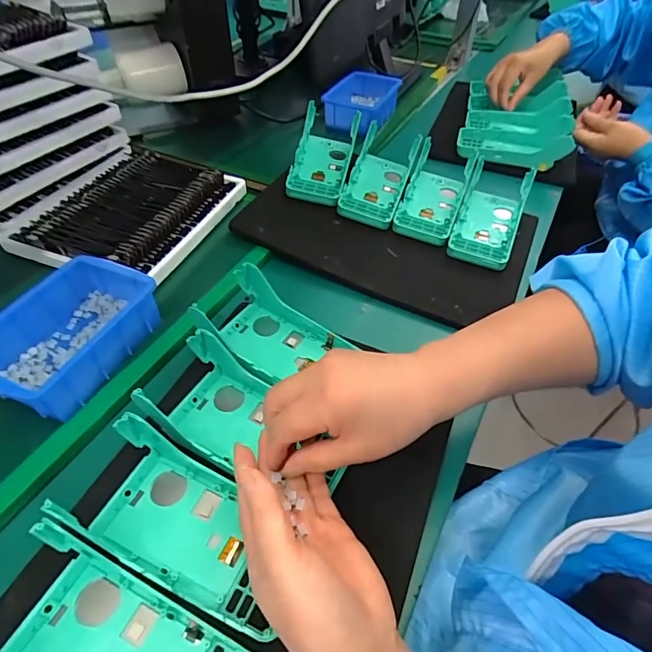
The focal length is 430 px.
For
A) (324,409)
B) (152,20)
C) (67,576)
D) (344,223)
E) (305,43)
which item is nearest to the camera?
(324,409)

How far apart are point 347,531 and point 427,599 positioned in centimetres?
11.9

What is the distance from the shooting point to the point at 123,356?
410 millimetres

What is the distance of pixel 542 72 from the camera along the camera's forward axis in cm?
75.7

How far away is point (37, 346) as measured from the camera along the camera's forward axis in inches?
16.34

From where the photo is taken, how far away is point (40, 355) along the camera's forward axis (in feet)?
1.35

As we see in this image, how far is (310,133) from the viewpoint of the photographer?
0.65 meters

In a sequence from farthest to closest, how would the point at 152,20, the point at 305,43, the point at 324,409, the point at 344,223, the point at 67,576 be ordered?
the point at 152,20 → the point at 305,43 → the point at 344,223 → the point at 67,576 → the point at 324,409

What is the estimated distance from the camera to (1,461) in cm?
37.5

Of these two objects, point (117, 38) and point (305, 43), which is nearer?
point (305, 43)

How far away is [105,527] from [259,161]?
0.65 metres

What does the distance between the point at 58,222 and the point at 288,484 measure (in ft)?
1.41

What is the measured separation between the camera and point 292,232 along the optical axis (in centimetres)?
52.9

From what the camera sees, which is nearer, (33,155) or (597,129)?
(33,155)

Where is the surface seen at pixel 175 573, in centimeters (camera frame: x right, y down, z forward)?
(-10.3, 17.0, 30.2)

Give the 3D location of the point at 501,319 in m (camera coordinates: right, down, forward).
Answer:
(0.129, -0.005, 0.315)

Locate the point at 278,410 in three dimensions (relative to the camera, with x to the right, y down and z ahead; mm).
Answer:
(-32, 56, 290)

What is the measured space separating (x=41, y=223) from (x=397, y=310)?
43.3cm

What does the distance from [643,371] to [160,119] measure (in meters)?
0.75

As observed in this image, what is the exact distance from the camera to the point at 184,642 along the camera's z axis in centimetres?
27.8

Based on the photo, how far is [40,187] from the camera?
558 millimetres

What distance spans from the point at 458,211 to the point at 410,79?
42.7 centimetres

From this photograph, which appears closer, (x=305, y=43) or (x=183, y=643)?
(x=183, y=643)
